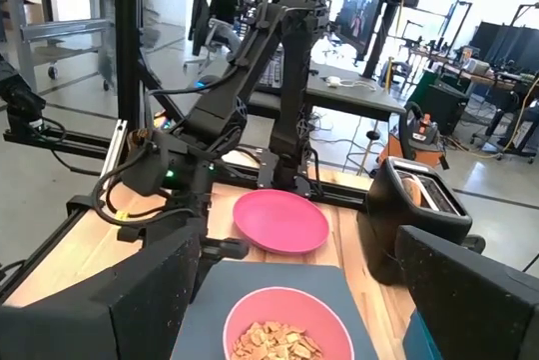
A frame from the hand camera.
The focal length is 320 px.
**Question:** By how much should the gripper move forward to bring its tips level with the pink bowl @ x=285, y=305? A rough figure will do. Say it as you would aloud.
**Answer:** Twenty-five centimetres

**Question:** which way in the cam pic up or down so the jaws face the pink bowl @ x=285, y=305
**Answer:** Down

